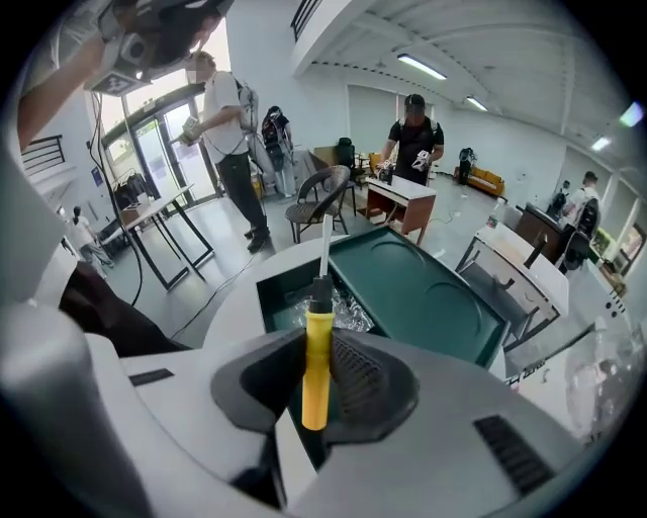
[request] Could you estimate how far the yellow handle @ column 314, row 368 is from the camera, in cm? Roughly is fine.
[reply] 9 cm
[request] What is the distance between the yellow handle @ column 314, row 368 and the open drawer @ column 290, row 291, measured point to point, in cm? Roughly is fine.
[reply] 18 cm
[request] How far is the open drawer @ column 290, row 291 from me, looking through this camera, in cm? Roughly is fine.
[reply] 26 cm
